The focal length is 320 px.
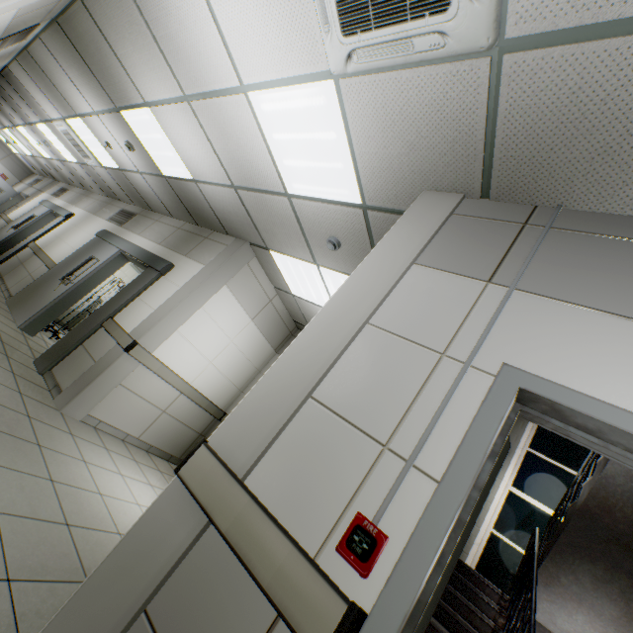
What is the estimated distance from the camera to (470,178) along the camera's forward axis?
2.01 metres

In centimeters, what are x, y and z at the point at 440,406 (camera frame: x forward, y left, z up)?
(130, -51, -37)

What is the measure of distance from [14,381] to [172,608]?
384 centimetres

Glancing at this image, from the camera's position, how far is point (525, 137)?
1.67 metres

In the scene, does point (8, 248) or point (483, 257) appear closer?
point (483, 257)

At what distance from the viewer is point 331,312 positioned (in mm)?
1811

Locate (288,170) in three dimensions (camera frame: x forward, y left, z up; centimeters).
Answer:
(309, 28, 142)

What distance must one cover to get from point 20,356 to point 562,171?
6.21m

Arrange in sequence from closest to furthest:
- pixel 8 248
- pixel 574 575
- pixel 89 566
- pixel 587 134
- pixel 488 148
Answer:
pixel 587 134
pixel 488 148
pixel 89 566
pixel 574 575
pixel 8 248

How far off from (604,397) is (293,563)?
127 cm

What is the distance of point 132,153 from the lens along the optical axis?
536 cm

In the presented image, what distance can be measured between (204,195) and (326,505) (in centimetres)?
471

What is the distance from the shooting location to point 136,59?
333cm

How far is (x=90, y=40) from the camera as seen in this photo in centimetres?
362

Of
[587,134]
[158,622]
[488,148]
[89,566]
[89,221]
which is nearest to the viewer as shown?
[158,622]

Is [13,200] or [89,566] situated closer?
[89,566]

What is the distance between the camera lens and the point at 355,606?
97cm

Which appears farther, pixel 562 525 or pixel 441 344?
pixel 562 525

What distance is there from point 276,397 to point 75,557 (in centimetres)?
191

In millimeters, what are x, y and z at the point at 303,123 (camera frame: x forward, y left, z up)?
(2541, 107, 1552)

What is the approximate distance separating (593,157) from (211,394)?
552 cm

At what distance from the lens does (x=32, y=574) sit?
1.76 metres

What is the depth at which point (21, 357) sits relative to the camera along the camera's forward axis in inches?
173
